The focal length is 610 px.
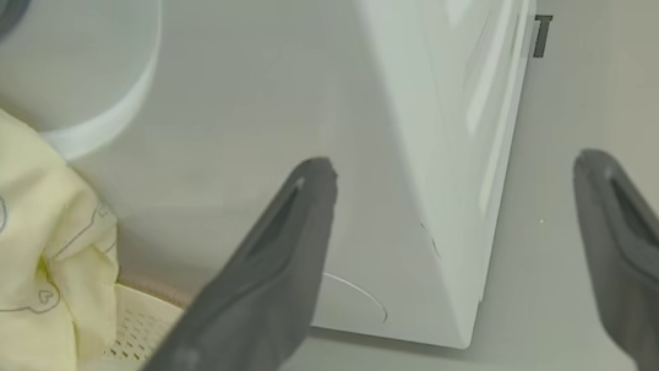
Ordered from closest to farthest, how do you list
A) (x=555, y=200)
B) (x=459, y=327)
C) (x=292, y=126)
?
1. (x=292, y=126)
2. (x=459, y=327)
3. (x=555, y=200)

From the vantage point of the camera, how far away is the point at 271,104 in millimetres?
290

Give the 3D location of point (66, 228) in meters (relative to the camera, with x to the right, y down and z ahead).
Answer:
(-0.149, 0.023, 0.396)

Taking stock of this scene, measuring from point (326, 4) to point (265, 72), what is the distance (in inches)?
2.19

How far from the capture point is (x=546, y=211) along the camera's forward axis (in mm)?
543

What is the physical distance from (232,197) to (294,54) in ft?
0.466

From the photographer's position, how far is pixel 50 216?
0.395 meters

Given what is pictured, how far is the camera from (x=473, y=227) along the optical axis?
1.400 feet

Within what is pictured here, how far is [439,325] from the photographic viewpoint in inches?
17.47

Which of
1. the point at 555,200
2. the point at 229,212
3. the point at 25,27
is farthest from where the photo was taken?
the point at 555,200

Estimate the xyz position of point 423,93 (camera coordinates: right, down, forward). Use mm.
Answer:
(46, -44, 295)

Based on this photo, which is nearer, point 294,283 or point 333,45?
point 294,283

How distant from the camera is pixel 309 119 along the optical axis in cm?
29.0

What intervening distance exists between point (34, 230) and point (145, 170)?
0.075 meters

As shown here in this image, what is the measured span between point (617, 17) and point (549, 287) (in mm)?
364

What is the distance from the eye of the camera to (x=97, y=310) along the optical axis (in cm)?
42.5

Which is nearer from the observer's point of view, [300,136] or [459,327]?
[300,136]

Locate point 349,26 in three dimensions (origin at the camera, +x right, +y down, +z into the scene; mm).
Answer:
(8, -61, 232)

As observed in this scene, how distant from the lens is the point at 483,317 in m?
0.506

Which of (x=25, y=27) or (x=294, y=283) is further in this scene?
(x=25, y=27)

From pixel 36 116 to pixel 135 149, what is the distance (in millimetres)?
87

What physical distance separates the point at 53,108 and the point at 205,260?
5.75 inches

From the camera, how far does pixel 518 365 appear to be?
475 mm
